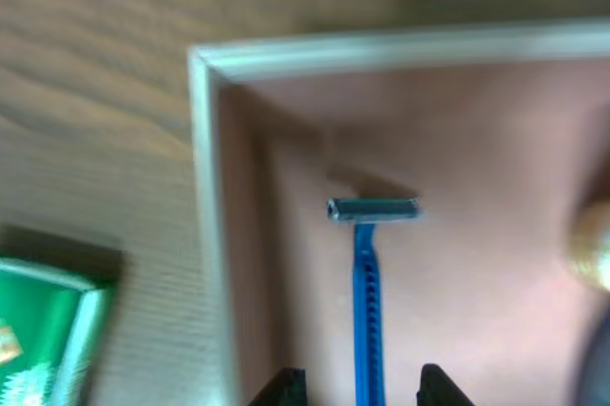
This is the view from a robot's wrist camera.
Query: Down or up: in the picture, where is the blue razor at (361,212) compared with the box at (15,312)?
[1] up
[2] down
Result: 1
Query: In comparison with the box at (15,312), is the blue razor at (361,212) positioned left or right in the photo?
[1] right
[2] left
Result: 1
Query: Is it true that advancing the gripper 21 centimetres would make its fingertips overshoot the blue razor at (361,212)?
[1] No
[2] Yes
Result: 2
